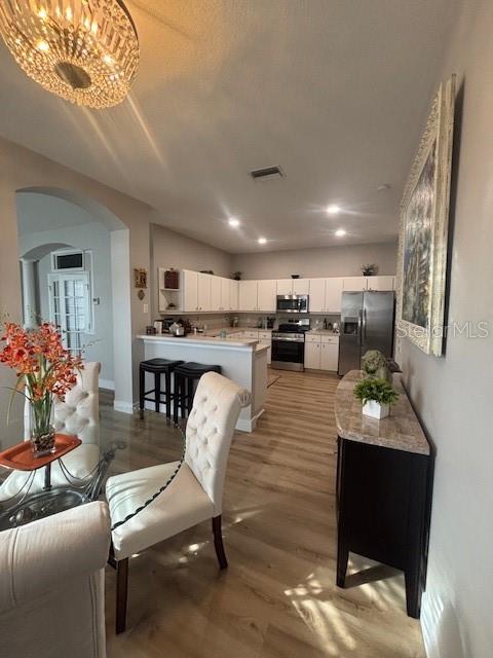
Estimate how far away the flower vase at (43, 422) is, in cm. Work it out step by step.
Endpoints: (41, 398), (43, 456)
True size: about 29.3 cm
Size in the image = sqrt((43 - 41)^2 + (456 - 398)^2) = 58 px
Focal length: about 270 px
Depth = focal length * true size / size in the image = 270 * 29.3 / 58 = 136.4 cm
